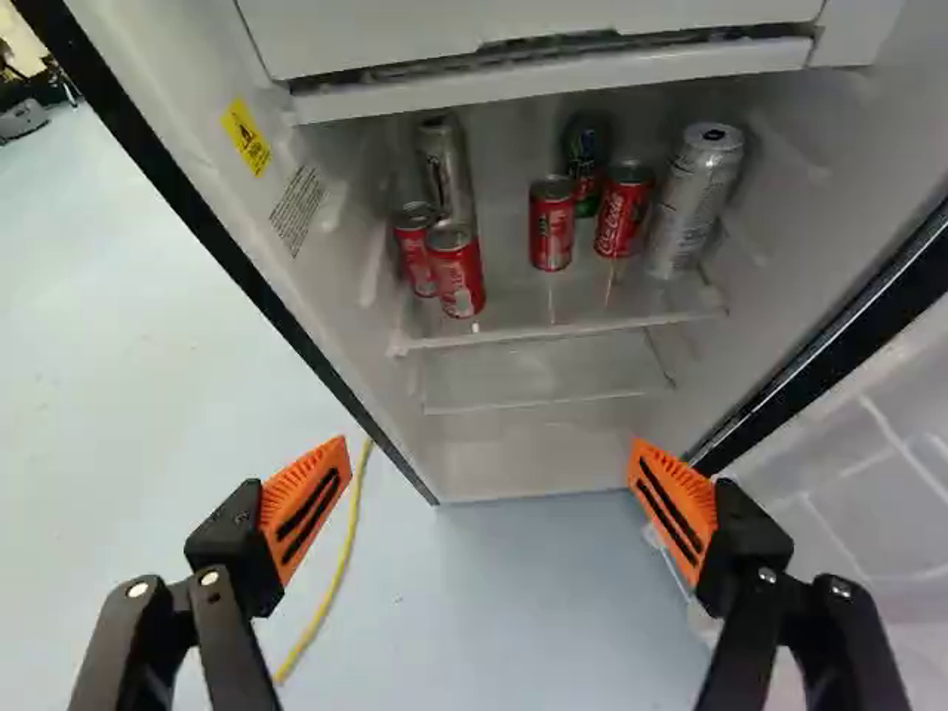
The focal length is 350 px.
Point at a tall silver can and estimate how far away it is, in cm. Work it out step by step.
Pixel: (439, 141)
Endpoints: (424, 175), (469, 168)
Span in the image = sqrt((469 - 424)^2 + (175 - 168)^2) = 46 px
True span ≈ 5.7 cm
Depth = focal length * true span / span in the image = 350 * 5.7 / 46 = 43.4 cm
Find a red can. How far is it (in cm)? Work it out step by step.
Pixel: (630, 184)
Endpoints: (602, 205), (644, 214)
Span in the image = sqrt((644 - 602)^2 + (214 - 205)^2) = 43 px
True span ≈ 5.1 cm
Depth = focal length * true span / span in the image = 350 * 5.1 / 43 = 41.5 cm
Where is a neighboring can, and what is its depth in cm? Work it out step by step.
Pixel: (705, 166)
Endpoints: (664, 188), (718, 211)
Span in the image = sqrt((718 - 664)^2 + (211 - 188)^2) = 59 px
True span ≈ 6.1 cm
Depth = focal length * true span / span in the image = 350 * 6.1 / 59 = 36.2 cm
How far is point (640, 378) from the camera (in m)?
0.57
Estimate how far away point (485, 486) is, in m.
0.69
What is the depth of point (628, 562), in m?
0.59
